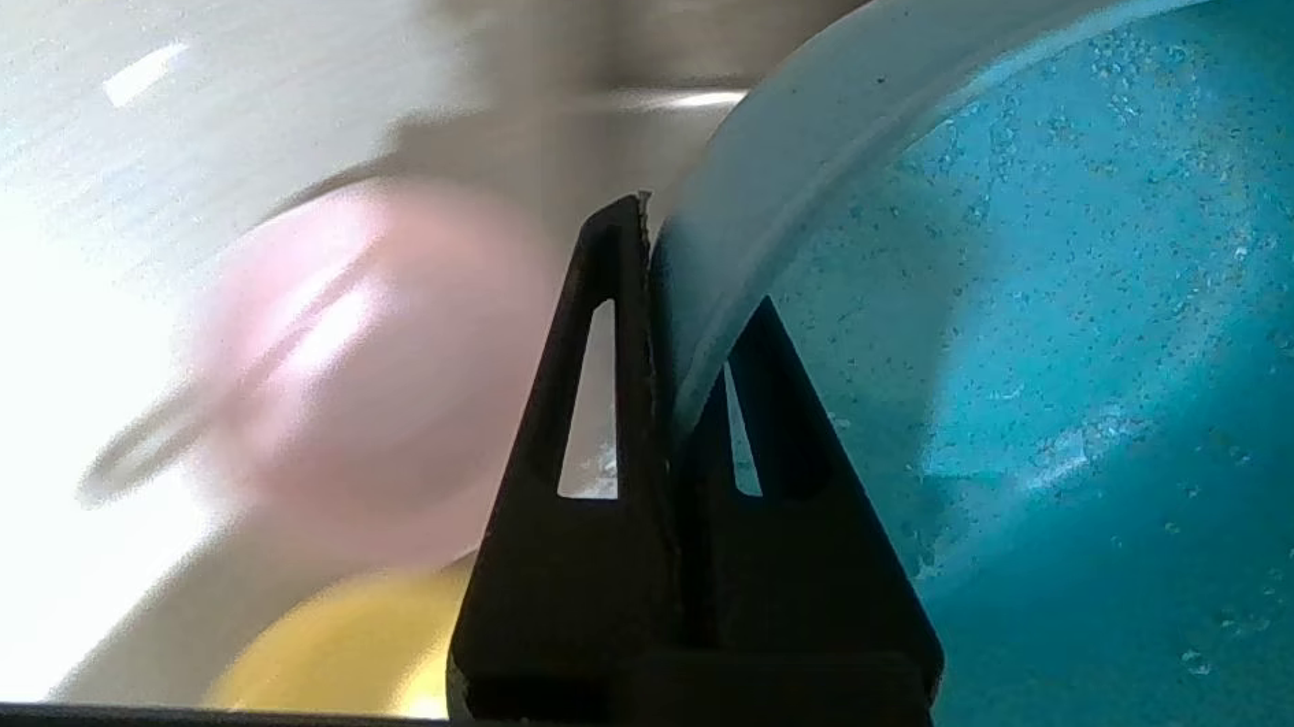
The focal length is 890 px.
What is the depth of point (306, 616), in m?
0.30
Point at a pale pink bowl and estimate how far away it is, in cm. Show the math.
Location: (382, 301)
Edge pixels: (308, 537), (423, 182)
Size in the image = sqrt((423 - 308)^2 + (537 - 182)^2) = 373 px
True size ≈ 13.3 cm
Depth = focal length * true size / size in the image = 890 * 13.3 / 373 = 31.7 cm
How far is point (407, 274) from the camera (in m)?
0.33
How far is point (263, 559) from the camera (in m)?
0.31
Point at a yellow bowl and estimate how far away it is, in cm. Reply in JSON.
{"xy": [347, 657], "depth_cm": 29.4}
